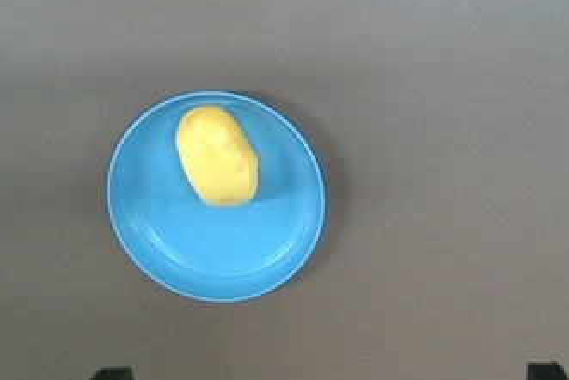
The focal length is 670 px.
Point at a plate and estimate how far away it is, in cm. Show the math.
Pixel: (251, 234)
Edge pixels: (107, 196), (325, 196)
Apparent span = 325 − 107 = 218 px
Actual span ≈ 19.8 cm
Distance from the camera = focal length × actual span / apparent span = 670 × 19.8 / 218 = 60.9 cm
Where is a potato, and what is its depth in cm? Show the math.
Pixel: (217, 155)
Edge pixels: (189, 110), (243, 204)
Apparent span = √((243 − 189)² + (204 − 110)²) = 108 px
Actual span ≈ 9.3 cm
Distance from the camera = focal length × actual span / apparent span = 670 × 9.3 / 108 = 57.7 cm
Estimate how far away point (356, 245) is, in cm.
63.0
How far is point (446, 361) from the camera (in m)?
0.653
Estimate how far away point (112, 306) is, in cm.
65.0
